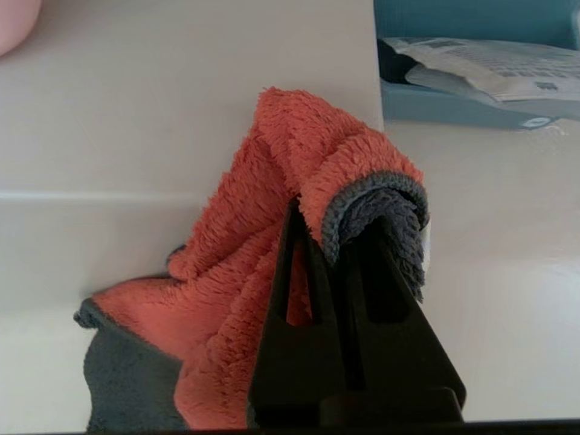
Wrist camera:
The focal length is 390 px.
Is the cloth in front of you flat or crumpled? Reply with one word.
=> Crumpled
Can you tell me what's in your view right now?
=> A black gripper is at a fuzzy red-orange and grey cloth on a white surface, with a blue container holding a pale packet at the upper right.
Quick one: depth of the towel located at x=248, y=241? No need to be exact. Answer in a sentence.
=> The camera sees the towel located at x=248, y=241 at a depth of 5 in.
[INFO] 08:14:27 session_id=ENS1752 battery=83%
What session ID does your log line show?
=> The session ID in the log line is ENS1752.
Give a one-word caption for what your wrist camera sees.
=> Towel
I want to know how far pixel x=27, y=264 is from the camera. No need to be exact. Tell me briefly.
=> Pixel x=27, y=264 has a depth from the camera of 6 in.
